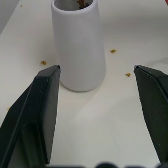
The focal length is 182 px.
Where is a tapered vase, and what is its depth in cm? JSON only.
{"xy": [79, 39], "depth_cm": 20.2}
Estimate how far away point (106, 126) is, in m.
0.222
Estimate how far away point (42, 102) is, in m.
0.066
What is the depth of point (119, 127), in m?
0.220
